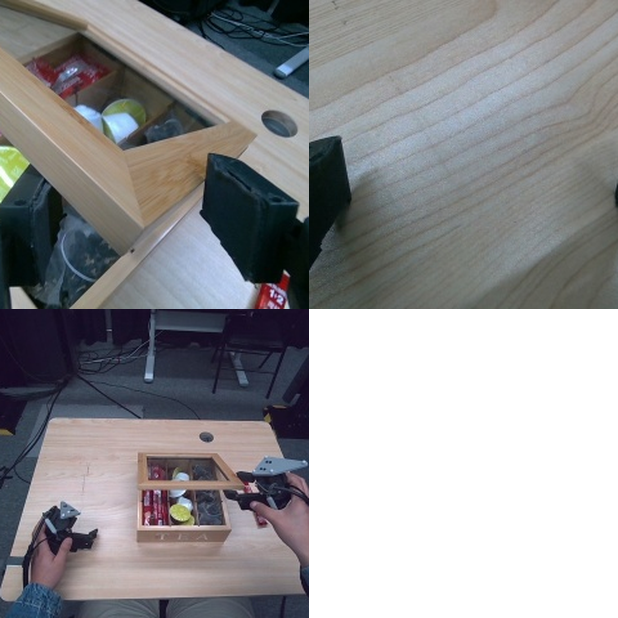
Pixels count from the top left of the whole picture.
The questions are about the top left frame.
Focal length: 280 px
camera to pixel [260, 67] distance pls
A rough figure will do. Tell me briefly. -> Somewhere near 167 centimeters.
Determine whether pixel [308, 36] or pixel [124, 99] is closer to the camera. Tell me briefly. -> The nearer one is pixel [124, 99].
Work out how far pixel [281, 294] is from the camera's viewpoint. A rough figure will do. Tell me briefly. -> Its depth is about 27 centimeters.
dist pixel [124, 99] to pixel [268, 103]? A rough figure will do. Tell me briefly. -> Approximately 24 centimeters.
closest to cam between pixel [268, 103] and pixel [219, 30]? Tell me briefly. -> Pixel [268, 103] is closest.
